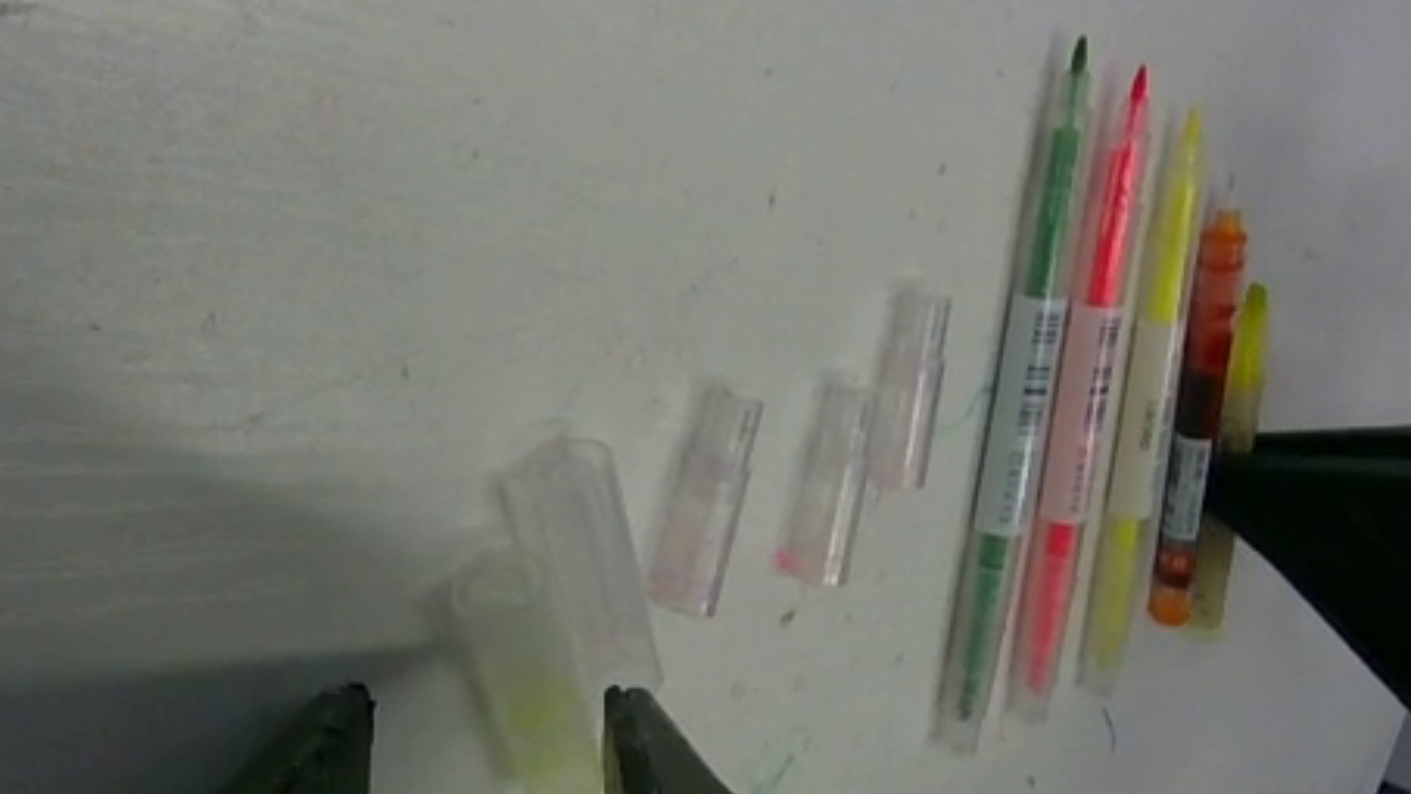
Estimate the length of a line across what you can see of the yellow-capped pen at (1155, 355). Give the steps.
Actual span ≈ 14.4 cm
Endpoints: (1101, 691), (1196, 110)
Span in pixels = √((1196 - 1101)² + (691 - 110)²) = 589 px
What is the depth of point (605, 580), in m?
0.176
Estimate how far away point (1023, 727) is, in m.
0.299
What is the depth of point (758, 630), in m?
0.206
